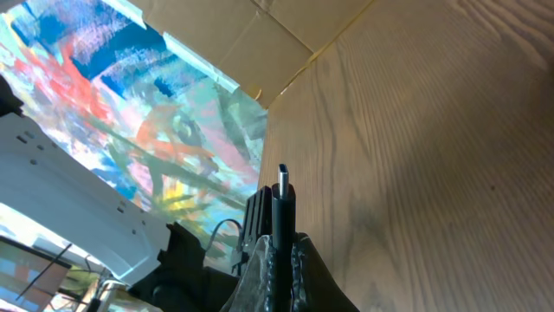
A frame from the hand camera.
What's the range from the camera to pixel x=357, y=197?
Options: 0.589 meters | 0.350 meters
0.350 meters
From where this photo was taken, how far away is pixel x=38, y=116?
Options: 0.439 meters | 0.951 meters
0.951 meters
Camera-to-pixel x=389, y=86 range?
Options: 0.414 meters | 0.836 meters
0.414 meters
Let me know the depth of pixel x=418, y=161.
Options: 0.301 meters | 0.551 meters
0.301 meters
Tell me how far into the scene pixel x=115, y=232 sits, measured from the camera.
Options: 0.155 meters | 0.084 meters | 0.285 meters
0.285 meters
